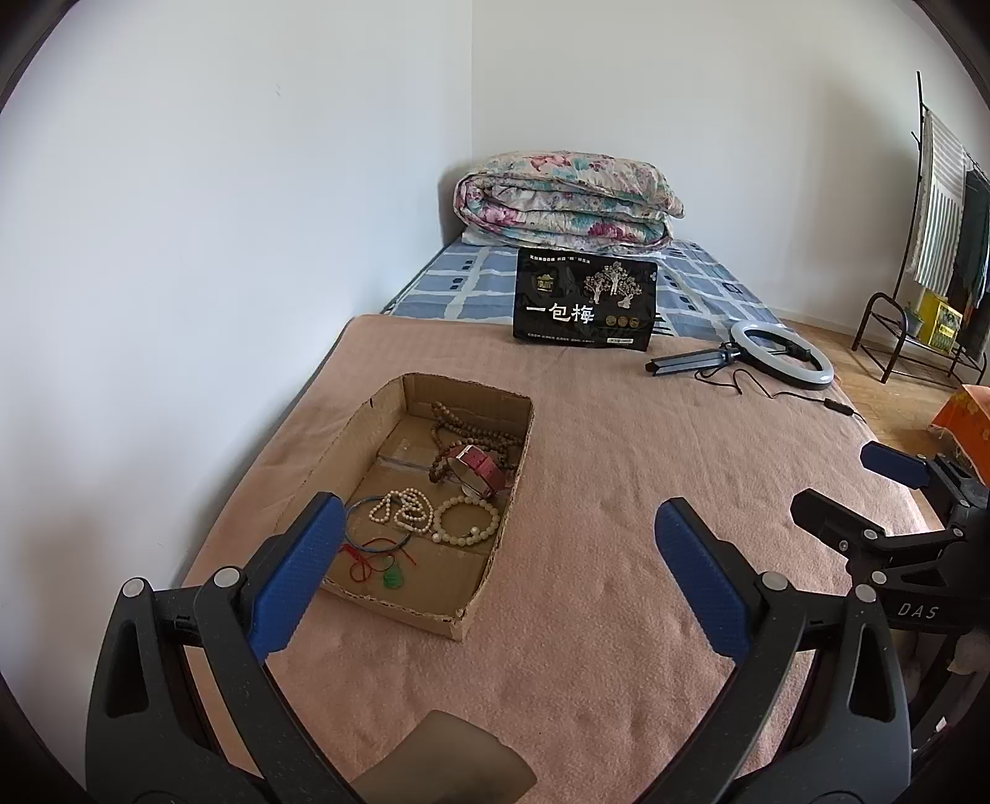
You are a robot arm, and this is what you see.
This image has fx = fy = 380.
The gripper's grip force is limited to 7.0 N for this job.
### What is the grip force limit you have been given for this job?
7.0 N

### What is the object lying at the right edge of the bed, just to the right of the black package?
It is a ring light with a folded stand and a cable.

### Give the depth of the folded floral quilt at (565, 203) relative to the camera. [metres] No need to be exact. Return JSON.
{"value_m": 1.09}

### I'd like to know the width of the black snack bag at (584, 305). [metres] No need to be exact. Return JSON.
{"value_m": 0.15}

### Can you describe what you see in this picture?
My gripper is over a bed covered with a pinkish blanket, where an open cardboard box of jewellery, a black package and a ring light sit, with folded bedding at the far end and a clothes rack to the right.

